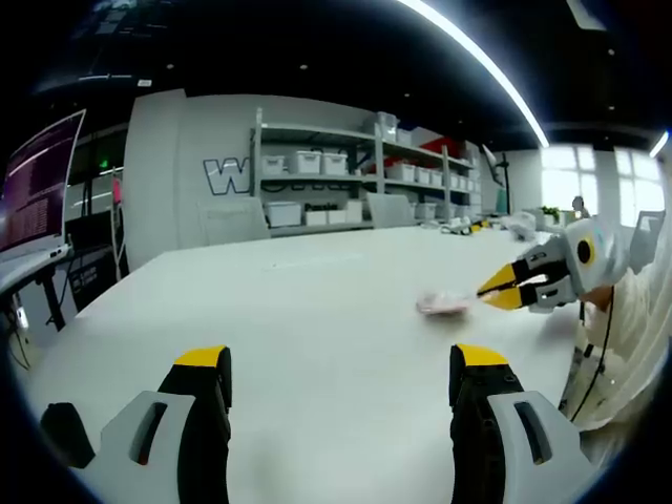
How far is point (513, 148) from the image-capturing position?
13.048 feet

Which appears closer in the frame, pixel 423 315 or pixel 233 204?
pixel 423 315

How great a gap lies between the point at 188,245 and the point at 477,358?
2895mm

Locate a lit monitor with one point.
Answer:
(41, 189)

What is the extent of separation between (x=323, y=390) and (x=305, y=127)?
255.0 centimetres

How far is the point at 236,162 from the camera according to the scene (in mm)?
2448

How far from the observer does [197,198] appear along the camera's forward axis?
225.5 centimetres

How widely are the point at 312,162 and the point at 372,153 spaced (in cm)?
145.2

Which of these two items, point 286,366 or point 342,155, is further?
point 342,155

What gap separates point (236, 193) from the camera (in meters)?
2.514

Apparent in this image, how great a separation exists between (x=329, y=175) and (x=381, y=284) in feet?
7.020

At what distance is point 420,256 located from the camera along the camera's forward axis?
0.640 m

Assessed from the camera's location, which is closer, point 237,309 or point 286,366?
point 286,366

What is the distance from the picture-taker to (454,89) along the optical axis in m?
2.479

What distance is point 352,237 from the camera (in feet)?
3.576

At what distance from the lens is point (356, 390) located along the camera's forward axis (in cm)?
15.9

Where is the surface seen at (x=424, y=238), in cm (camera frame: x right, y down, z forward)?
(40.0, -5.6, 100.3)

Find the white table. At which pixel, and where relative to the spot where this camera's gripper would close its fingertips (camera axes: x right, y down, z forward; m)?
[315, 306], offset (-0.036, 0.035, 0.211)

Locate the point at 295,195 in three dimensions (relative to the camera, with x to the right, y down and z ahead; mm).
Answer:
(-610, -746, 2927)
